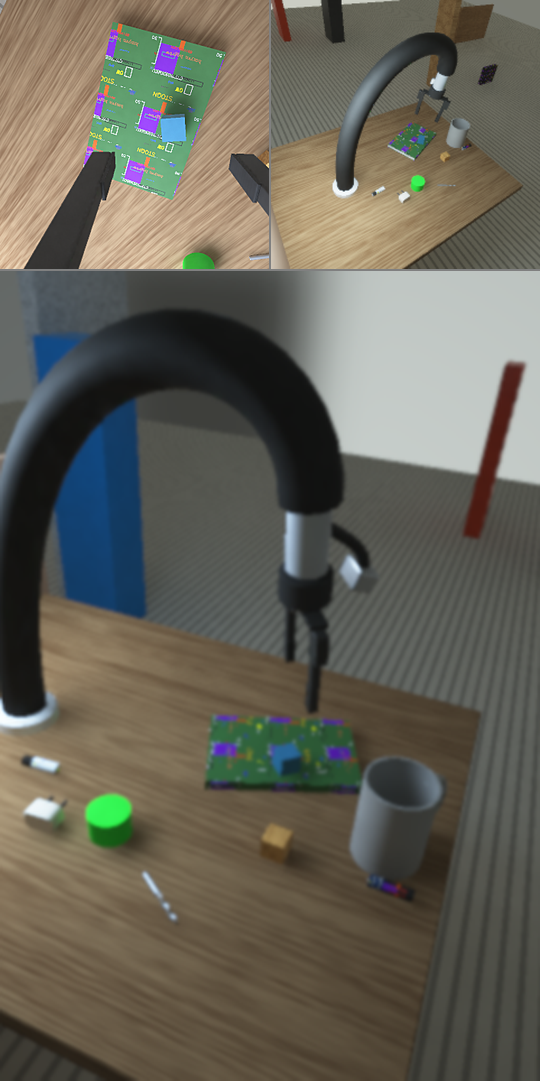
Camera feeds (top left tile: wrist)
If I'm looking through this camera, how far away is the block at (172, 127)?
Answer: 23.8 centimetres
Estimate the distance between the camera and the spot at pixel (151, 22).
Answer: 25.5 centimetres
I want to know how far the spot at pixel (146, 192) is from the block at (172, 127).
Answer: 12.6 centimetres
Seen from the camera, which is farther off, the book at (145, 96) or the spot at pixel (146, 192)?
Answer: the spot at pixel (146, 192)
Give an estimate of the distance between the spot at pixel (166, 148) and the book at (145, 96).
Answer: 7.5 centimetres
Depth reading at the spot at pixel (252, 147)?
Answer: 26.3 centimetres
